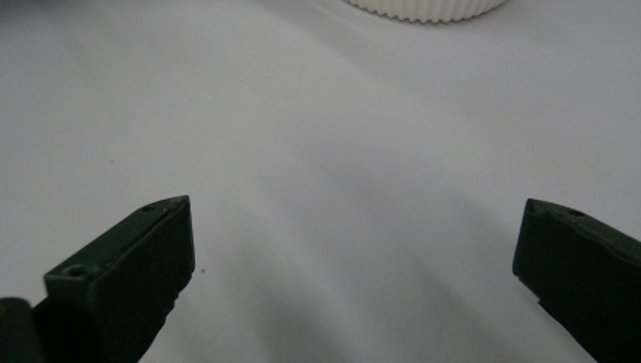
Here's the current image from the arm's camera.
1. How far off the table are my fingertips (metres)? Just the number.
0.022
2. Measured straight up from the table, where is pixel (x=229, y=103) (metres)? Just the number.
0.000
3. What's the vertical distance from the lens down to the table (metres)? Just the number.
0.118
